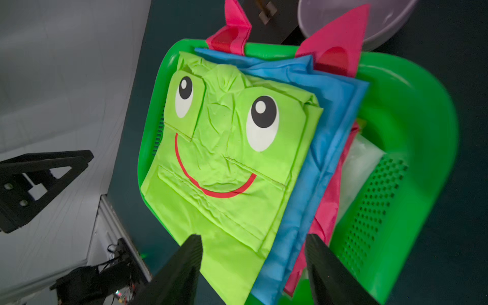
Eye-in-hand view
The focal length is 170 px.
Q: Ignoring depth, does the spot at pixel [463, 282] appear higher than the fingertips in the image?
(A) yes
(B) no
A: (B) no
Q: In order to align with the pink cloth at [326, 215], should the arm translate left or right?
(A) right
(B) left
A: (A) right
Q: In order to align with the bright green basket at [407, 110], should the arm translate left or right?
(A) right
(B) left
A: (A) right
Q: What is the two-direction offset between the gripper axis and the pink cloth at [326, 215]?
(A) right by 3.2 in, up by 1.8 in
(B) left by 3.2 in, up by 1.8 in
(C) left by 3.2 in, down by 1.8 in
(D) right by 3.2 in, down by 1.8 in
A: (D) right by 3.2 in, down by 1.8 in
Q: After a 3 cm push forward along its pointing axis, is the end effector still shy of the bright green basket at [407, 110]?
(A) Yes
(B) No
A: (A) Yes
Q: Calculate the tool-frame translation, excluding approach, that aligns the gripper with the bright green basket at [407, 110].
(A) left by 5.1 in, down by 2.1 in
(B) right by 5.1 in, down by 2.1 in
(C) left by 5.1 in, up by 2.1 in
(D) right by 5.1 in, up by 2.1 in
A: (D) right by 5.1 in, up by 2.1 in
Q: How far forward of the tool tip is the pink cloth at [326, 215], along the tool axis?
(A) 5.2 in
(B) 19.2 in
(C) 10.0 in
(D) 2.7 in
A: (D) 2.7 in
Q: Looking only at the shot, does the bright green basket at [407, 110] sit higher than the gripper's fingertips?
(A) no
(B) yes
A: (B) yes
